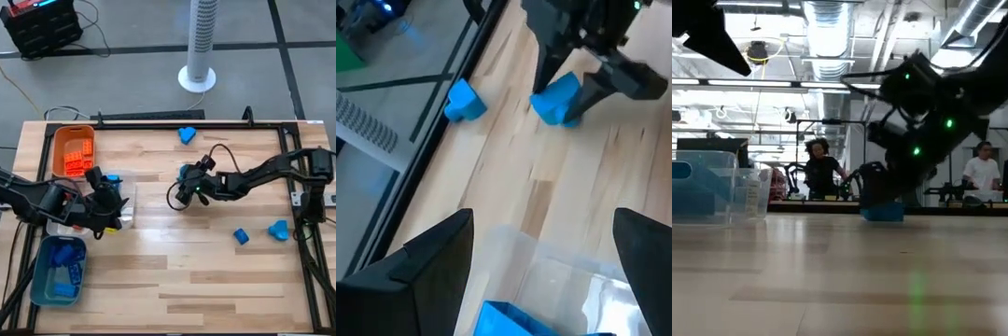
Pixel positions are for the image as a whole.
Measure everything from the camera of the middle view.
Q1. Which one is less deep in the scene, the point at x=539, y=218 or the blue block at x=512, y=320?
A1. the blue block at x=512, y=320

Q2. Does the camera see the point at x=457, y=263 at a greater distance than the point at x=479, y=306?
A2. no

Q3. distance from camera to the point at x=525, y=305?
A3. about 30.2 centimeters

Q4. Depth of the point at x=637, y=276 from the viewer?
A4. about 8.8 centimeters

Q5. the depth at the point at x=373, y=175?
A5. about 210.6 centimeters

